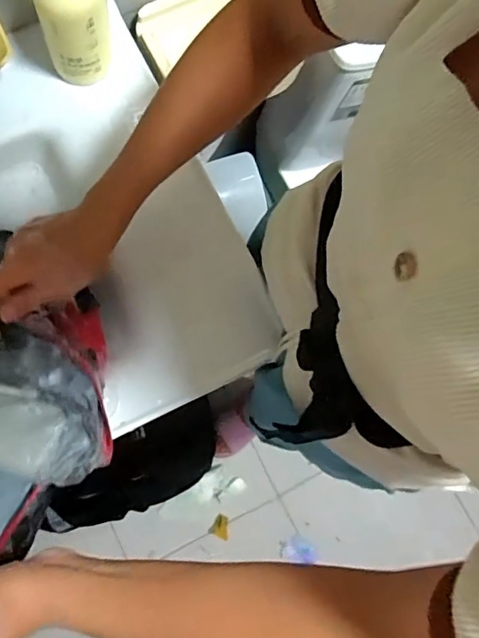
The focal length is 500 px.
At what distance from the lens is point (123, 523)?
1179 millimetres

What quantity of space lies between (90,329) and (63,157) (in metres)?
0.24

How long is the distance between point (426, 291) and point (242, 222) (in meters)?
0.85

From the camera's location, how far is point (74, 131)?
560mm

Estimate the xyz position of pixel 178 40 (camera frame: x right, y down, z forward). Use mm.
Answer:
(-83, -358, 609)

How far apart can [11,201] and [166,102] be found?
0.31 m

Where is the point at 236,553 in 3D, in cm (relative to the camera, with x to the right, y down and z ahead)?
(-2.5, 53.6, 120.8)

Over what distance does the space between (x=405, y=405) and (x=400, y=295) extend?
6.5 cm

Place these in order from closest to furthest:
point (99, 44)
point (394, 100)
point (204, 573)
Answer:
point (394, 100) → point (204, 573) → point (99, 44)

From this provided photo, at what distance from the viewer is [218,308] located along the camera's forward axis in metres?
0.53

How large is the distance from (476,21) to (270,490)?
1242 millimetres

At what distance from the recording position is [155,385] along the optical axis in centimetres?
50.9

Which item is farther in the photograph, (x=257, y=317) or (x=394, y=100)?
(x=257, y=317)

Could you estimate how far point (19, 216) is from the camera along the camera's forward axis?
24.28 inches

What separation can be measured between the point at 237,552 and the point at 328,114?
0.96 meters

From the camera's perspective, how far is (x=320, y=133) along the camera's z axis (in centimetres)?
95.8

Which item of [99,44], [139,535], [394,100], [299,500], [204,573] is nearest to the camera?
[394,100]

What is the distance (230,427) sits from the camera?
1311 millimetres

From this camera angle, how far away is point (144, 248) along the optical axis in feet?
1.68

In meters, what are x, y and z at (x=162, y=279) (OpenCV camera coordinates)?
(-0.087, -0.045, 0.521)

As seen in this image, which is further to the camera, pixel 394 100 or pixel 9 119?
pixel 9 119

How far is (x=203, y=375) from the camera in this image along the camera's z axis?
1.701ft
